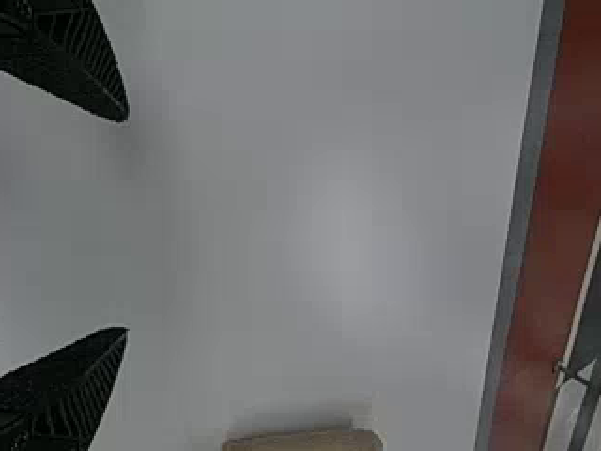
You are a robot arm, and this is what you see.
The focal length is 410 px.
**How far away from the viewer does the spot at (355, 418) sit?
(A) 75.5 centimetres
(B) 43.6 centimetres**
(B) 43.6 centimetres

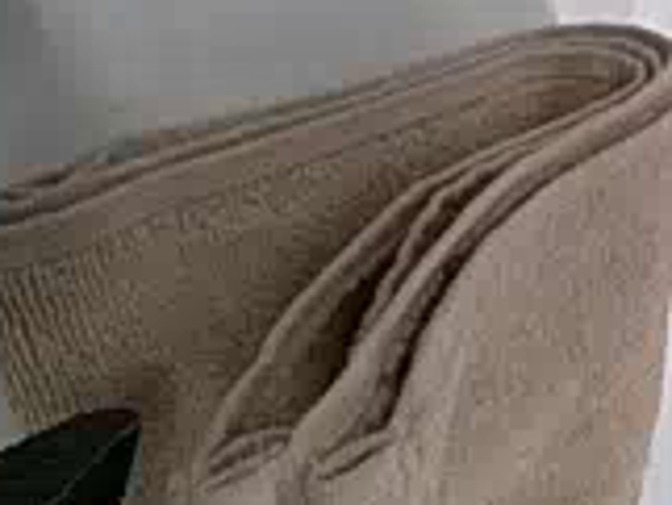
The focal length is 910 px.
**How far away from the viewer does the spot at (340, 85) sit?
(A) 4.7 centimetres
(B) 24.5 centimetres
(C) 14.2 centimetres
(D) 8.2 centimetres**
(B) 24.5 centimetres

